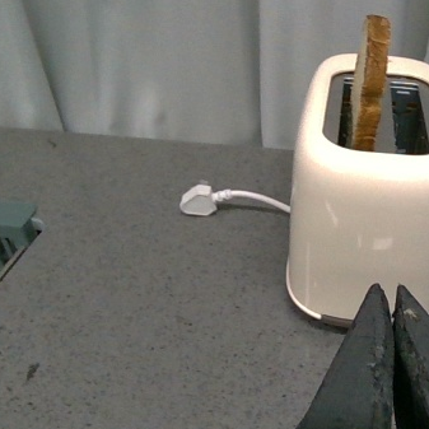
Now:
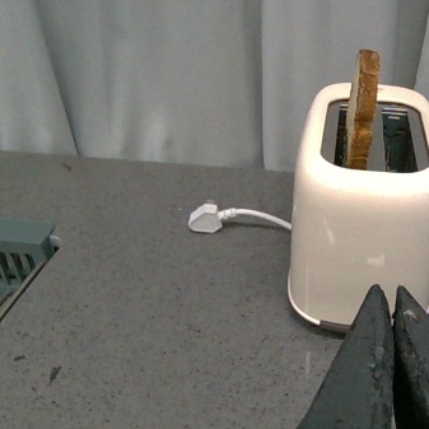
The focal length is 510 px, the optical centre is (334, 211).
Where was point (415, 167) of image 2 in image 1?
[427, 148]
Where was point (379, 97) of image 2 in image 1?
[389, 69]
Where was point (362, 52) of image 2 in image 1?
[370, 18]
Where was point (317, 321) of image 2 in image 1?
[318, 315]
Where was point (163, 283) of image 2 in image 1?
[152, 271]
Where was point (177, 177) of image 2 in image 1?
[169, 155]
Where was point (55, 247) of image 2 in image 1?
[37, 230]
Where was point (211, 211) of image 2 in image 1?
[205, 193]
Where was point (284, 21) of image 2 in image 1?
out of view
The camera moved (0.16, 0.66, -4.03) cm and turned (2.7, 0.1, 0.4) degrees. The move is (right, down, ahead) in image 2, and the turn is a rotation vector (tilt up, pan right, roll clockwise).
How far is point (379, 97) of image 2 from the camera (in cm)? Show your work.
Match in image 1: (389, 69)
Lens distortion: small
Without the rotation = (389, 69) rotated by (-2.7, -0.1, -0.4) degrees = (387, 94)
Shift in x = 387 - 379 = 8 px, too small to triangulate
Estimated depth: about 51.9 cm
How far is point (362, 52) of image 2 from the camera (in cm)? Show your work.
Match in image 1: (370, 18)
Lens distortion: small
Without the rotation = (370, 18) rotated by (-2.7, -0.1, -0.4) degrees = (367, 45)
Shift in y = 45 - 52 = -7 px, too small to triangulate
Estimated depth: about 41.3 cm
